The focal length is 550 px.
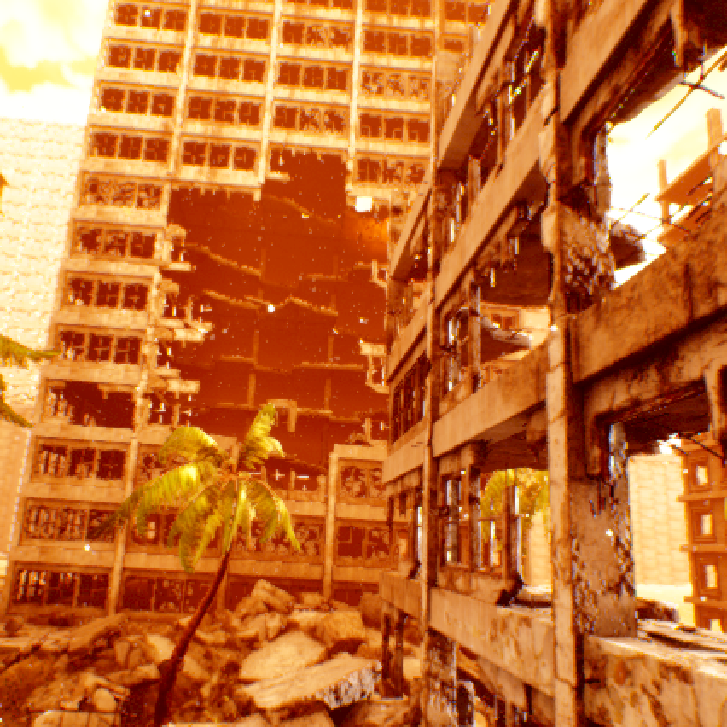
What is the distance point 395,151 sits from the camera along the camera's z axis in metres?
33.7

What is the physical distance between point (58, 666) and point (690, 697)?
65.8 ft

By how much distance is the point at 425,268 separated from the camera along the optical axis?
16.6 m

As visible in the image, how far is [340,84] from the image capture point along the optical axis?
36.9 metres

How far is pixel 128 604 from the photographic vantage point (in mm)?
28414

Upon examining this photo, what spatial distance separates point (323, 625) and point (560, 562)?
16.6 m

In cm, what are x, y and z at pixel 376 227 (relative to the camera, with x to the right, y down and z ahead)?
(61, -838, 3577)

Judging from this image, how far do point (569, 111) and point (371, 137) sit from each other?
3276 centimetres

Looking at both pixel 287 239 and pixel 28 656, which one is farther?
pixel 287 239

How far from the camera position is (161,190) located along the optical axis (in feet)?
106

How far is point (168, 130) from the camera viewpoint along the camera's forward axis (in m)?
31.9

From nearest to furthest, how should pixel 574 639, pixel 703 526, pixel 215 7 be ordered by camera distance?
pixel 574 639, pixel 215 7, pixel 703 526

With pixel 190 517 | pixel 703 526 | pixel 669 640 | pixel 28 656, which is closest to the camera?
pixel 669 640

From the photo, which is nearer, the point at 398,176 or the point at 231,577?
the point at 231,577

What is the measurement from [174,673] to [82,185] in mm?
27043

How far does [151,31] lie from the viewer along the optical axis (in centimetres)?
3397

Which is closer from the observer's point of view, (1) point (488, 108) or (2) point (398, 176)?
(1) point (488, 108)

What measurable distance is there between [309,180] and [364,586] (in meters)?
25.1

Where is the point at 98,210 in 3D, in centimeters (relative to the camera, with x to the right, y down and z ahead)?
(-1465, -828, 2972)

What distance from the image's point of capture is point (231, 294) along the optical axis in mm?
38500

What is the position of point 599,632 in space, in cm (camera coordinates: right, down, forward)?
(211, 244, 491)

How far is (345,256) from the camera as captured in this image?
39.2 metres

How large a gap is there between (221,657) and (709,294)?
19.1m
